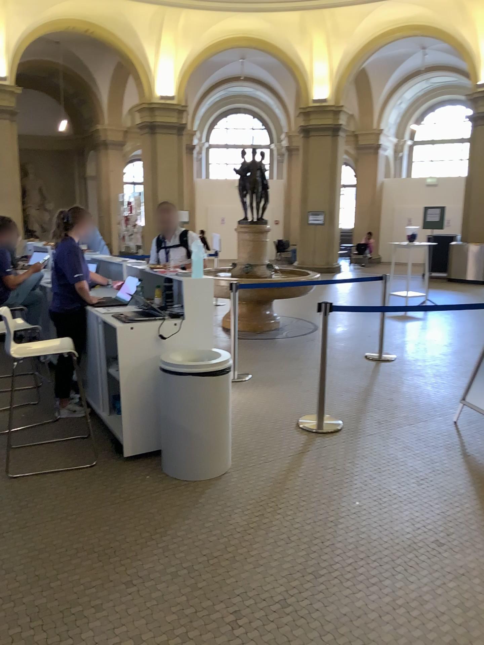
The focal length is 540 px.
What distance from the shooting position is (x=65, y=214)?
405 cm

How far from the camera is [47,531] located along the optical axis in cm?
268

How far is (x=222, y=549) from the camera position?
2.56m

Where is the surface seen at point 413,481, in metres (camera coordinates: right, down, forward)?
(1.03, 0.97, 3.24)

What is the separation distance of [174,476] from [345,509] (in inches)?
40.7

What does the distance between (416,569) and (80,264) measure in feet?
9.98

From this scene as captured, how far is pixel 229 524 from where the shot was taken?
2.77 m

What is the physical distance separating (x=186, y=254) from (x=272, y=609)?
3.25 meters

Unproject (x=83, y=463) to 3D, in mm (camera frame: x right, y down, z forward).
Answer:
(-1027, 920, 3443)

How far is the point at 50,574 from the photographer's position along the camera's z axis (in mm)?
2363

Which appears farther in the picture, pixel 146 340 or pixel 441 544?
pixel 146 340

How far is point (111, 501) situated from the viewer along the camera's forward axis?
2.98 metres

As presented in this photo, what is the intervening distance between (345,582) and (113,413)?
2009 millimetres

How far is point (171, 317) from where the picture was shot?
11.9ft

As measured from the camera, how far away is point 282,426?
4094 millimetres

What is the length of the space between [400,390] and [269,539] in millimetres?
2616

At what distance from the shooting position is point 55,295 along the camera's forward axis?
4.01 m

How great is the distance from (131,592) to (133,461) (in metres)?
1.27

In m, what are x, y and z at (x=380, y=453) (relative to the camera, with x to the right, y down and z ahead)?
(0.93, 0.90, 3.62)
